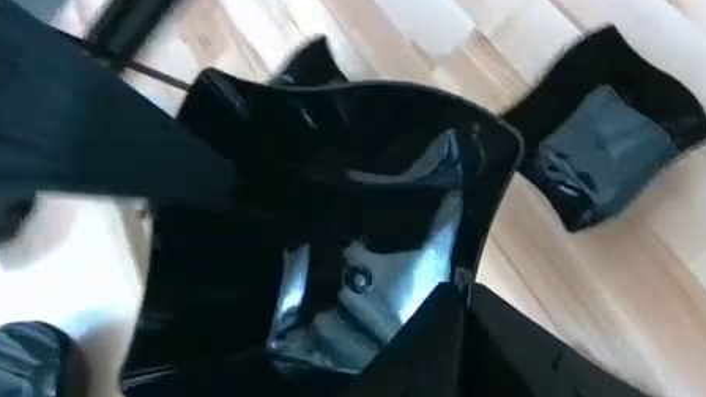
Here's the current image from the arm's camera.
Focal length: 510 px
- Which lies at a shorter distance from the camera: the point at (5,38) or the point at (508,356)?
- the point at (508,356)
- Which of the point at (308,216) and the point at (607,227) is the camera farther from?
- the point at (607,227)
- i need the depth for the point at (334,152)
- 0.128 meters
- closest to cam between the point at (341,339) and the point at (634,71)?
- the point at (341,339)
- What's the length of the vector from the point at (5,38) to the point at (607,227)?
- 0.272 meters
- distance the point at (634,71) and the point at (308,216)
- 0.212 meters
